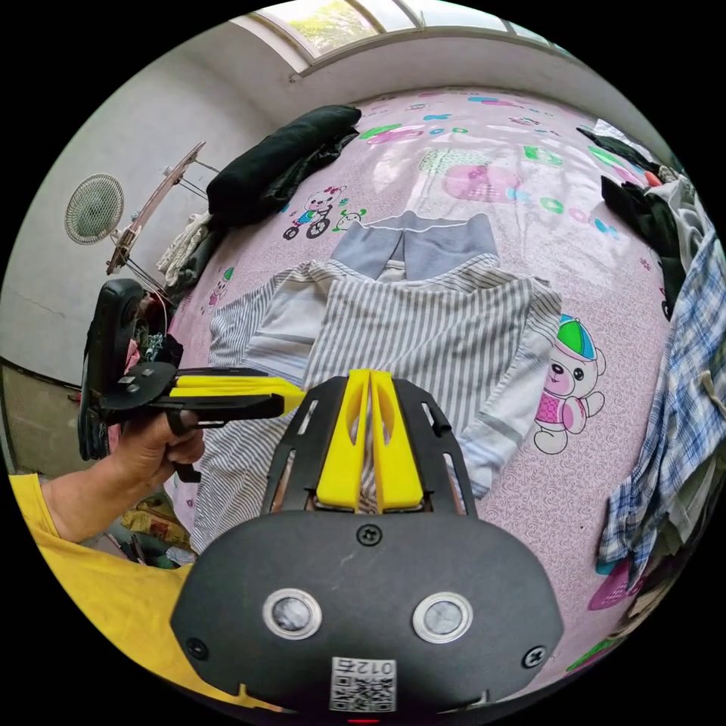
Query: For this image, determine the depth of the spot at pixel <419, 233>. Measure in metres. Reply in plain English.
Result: Looks like 0.246 m.
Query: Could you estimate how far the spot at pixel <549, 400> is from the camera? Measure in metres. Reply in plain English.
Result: I'd say 0.158 m.
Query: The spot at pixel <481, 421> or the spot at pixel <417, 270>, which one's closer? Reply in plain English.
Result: the spot at pixel <481, 421>
